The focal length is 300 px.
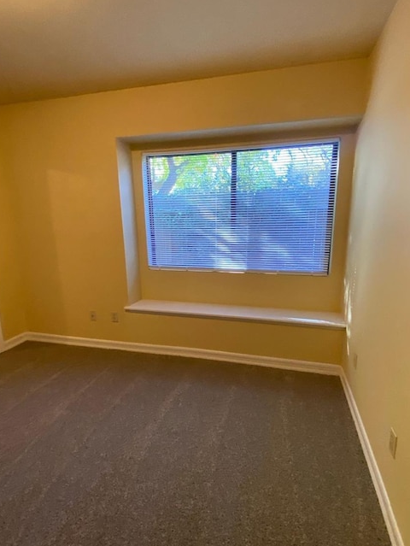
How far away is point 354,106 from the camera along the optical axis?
2.32 metres

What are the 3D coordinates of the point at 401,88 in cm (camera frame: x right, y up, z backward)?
(99, 93, -152)

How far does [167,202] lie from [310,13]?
1.93m

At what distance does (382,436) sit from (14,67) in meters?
3.52

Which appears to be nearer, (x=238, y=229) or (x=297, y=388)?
(x=297, y=388)

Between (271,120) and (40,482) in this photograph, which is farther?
(271,120)

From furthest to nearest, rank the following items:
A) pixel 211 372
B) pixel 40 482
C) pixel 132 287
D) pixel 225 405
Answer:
1. pixel 132 287
2. pixel 211 372
3. pixel 225 405
4. pixel 40 482

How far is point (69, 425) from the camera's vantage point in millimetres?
2106

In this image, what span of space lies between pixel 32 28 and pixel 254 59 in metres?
1.50

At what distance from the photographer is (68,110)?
2978 mm

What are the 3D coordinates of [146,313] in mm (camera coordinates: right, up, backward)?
(-623, -431, -3139)

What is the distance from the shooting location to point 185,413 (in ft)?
7.23

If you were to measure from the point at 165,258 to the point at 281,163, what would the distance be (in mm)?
1553

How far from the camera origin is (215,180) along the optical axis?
3028mm

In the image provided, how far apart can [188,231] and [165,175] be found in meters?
0.63

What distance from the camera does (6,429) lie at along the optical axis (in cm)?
208

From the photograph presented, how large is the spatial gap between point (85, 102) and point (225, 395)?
3.00 metres

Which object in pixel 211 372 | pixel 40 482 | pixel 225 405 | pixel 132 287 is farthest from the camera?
pixel 132 287

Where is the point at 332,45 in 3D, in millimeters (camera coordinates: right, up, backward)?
(884, 1571, -2094)

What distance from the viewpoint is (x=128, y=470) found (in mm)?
1709

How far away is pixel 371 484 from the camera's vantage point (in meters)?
1.58

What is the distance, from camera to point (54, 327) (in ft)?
11.6

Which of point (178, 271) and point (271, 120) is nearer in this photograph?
point (271, 120)
